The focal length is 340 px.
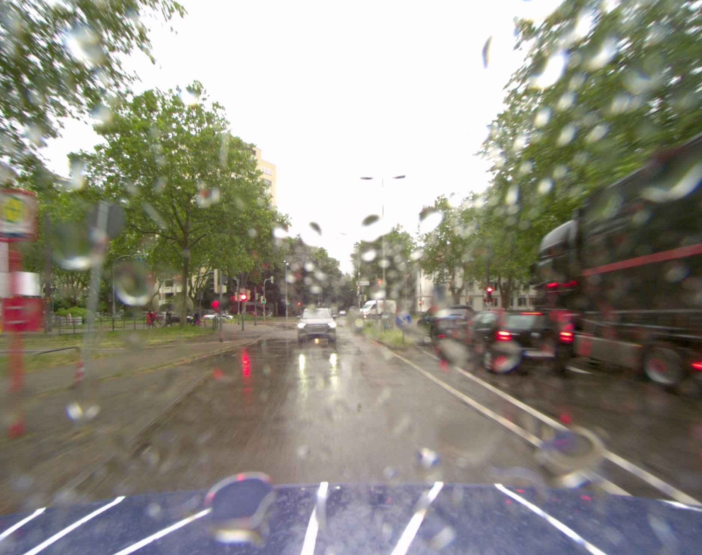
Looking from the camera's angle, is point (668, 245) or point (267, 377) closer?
point (668, 245)

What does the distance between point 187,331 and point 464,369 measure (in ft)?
63.2

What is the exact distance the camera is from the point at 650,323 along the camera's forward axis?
641 cm

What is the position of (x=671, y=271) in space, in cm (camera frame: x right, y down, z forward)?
(516, -6, 601)

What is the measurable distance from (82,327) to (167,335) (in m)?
18.4

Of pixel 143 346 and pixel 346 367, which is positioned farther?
pixel 143 346

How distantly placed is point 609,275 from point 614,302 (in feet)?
2.27

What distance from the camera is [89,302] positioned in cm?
427

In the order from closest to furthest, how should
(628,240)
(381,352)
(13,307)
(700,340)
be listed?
1. (13,307)
2. (700,340)
3. (628,240)
4. (381,352)

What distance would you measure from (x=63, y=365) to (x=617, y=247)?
14.5 m

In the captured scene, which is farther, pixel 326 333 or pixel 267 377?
pixel 326 333

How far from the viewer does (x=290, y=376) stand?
8.24m

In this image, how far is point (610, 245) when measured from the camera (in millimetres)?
7600

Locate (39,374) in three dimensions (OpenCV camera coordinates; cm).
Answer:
(-849, 262, 834)

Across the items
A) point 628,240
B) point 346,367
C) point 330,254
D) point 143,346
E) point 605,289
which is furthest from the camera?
point 330,254

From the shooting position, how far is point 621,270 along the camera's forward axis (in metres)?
7.31

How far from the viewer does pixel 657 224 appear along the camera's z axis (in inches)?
253

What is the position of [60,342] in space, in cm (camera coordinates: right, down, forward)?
(-1534, 338, 1640)

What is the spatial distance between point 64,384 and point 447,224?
4991 centimetres

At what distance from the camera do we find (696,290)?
5.49 metres

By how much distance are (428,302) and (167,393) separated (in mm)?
63344

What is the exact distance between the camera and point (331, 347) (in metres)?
15.4

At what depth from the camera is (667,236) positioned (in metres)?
6.14
